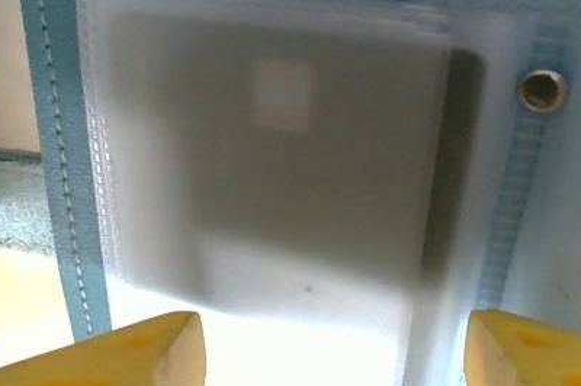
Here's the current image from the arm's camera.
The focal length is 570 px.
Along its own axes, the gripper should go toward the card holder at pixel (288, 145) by 7 millimeters to the left and 31 millimeters up.
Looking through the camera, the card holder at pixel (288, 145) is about 88 millimeters away.
